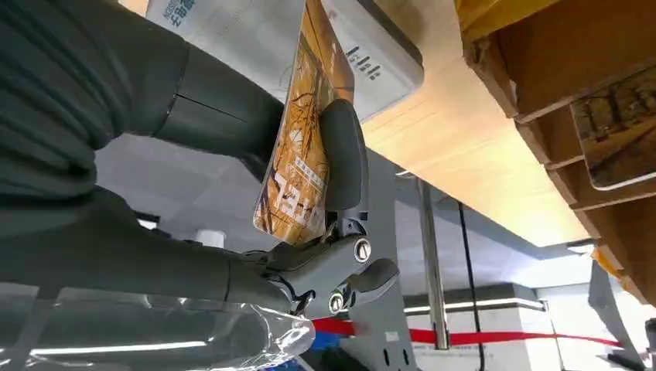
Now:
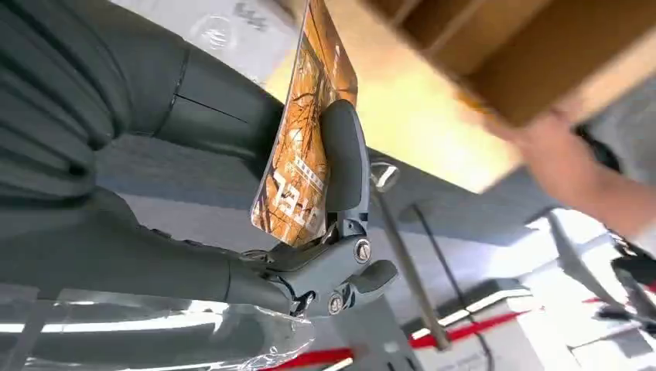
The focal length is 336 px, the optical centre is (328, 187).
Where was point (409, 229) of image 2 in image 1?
[444, 215]
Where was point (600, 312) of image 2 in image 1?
[611, 354]
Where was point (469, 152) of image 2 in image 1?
[550, 214]
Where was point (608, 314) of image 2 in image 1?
[620, 360]
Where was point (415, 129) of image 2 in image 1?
[499, 185]
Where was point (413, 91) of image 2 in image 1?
[516, 154]
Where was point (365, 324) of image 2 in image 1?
[373, 305]
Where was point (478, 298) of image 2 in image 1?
[490, 297]
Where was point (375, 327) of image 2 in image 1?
[382, 311]
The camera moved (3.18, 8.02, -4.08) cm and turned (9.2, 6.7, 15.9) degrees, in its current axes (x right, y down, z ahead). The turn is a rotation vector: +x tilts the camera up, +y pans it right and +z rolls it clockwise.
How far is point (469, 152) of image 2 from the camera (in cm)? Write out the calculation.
Same point in image 1: (550, 214)
Lens distortion: small
With the camera's turn undone = (550, 214) rotated by (-9.2, -6.7, -15.9) degrees = (506, 211)
Shift in y = 211 − 152 = 59 px
Pixels from centre = 211 − 187 = 24 px
Depth = (focal length × move down − pixels from centre × move ahead) ÷ shift = (336 × 8.02 − 24 × (-4.08)) ÷ 59 = (2694.72 − (-97.92)) ÷ 59 = 2792.64 ÷ 59 = 47.3 cm
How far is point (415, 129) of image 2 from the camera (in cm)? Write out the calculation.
Same point in image 1: (499, 185)
Lens distortion: small
With the camera's turn undone = (499, 185) rotated by (-9.2, -6.7, -15.9) degrees = (453, 198)
Shift in y = 198 − 129 = 69 px
Pixels from centre = 198 − 187 = 11 px
Depth = (focal length × move down − pixels from centre × move ahead) ÷ shift = (336 × 8.02 − 11 × (-4.08)) ÷ 69 = (2694.72 − (-44.88)) ÷ 69 = 2739.6 ÷ 69 = 39.7 cm
